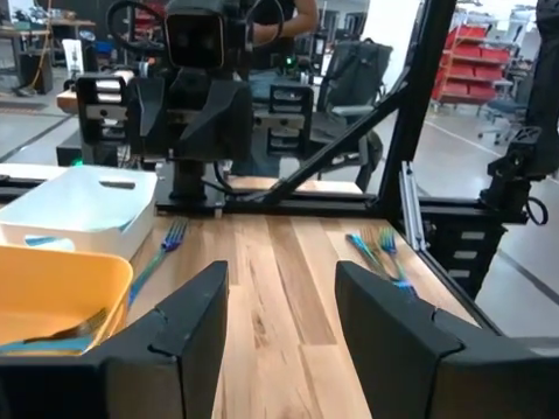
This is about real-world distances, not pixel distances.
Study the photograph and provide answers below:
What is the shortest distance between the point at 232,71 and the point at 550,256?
2.942 metres

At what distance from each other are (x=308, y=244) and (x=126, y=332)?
537mm

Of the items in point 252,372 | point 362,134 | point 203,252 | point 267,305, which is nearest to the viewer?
point 252,372

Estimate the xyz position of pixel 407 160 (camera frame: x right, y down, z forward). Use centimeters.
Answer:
(21.9, -8.4, 66.8)

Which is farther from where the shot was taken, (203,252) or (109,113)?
(203,252)

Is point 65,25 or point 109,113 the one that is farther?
point 65,25

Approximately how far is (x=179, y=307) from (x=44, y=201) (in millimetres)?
507

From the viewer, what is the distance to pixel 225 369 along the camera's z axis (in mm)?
356

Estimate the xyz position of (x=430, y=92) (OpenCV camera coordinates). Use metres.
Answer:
(0.237, -0.185, 0.618)

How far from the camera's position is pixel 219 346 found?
3.53 inches

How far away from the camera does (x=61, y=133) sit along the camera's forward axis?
141.42 inches

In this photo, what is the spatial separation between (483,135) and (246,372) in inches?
211.64

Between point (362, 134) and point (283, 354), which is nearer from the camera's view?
point (283, 354)

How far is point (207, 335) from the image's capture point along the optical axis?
0.242 ft

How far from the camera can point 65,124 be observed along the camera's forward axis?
3.845 m

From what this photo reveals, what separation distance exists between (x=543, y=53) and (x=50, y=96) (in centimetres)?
543.2

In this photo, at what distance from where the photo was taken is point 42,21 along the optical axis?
14.397ft

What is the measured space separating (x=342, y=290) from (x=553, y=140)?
2.482 feet

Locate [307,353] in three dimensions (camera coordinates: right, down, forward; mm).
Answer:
(28, 147, 389)

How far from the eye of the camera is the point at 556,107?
670 mm

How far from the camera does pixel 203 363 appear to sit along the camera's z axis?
7.2 centimetres

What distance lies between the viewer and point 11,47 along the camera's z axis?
178.49 inches

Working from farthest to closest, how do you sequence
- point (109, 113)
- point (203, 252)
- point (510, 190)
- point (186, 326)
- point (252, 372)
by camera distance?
point (510, 190) → point (203, 252) → point (252, 372) → point (109, 113) → point (186, 326)
